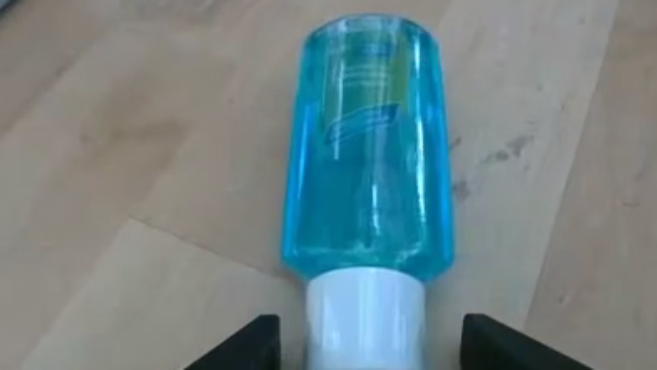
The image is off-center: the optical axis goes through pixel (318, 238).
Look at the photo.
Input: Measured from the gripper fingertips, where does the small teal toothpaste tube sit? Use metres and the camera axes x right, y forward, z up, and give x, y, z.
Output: [-0.001, -0.003, 0.036]
